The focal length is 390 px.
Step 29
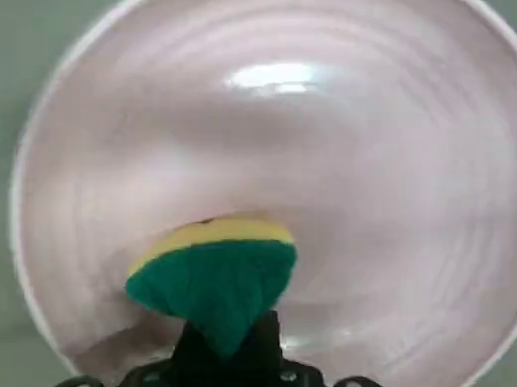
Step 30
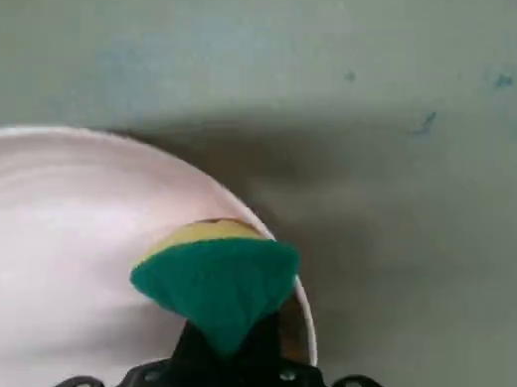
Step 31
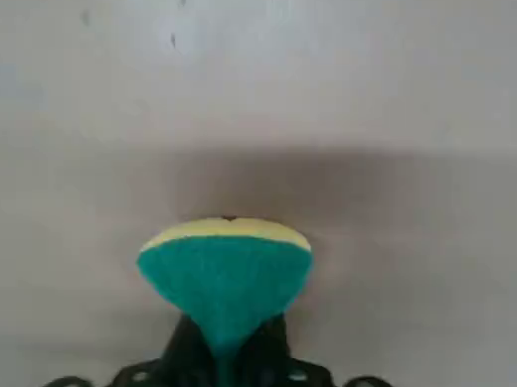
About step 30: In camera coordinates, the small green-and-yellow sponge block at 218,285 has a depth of 129 millimetres.
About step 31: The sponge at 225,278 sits 128 millimetres from the camera.
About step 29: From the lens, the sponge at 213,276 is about 131 millimetres away.
